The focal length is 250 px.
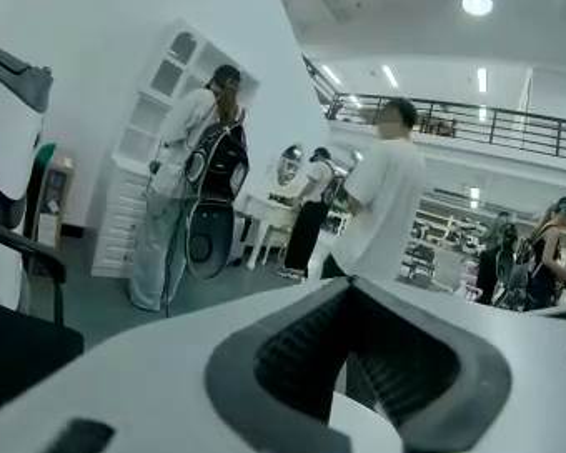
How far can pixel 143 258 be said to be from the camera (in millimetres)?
1502

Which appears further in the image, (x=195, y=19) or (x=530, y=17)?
(x=530, y=17)

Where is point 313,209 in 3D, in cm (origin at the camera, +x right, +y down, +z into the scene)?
(34.7, -19.4, 290.3)

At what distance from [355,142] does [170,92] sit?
400.4 centimetres

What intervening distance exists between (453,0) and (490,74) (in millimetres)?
2182

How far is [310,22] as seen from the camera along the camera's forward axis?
544.3 centimetres

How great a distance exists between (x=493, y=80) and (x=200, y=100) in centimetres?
690.7

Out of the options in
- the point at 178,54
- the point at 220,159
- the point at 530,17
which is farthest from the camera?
the point at 530,17

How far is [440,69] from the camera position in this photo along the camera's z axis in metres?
4.592

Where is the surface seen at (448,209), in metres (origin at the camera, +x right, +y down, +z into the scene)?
(3.939, -0.249, 5.251)

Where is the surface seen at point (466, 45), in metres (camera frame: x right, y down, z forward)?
(3.851, -3.748, 3.473)

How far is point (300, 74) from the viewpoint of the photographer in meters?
2.719

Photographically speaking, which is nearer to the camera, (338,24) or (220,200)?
(220,200)

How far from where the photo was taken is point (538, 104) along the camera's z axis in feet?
9.416

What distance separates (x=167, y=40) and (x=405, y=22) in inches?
219.89

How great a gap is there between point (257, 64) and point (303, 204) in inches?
64.28

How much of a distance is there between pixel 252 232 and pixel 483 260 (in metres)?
3.507

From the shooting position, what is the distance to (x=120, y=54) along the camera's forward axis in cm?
150.2

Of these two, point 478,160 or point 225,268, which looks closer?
point 225,268

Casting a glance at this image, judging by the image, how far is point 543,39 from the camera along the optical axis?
2275 millimetres

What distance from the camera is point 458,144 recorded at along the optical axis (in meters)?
3.414

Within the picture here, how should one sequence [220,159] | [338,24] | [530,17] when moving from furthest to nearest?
[338,24] > [530,17] > [220,159]

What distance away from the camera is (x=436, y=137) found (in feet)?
12.019
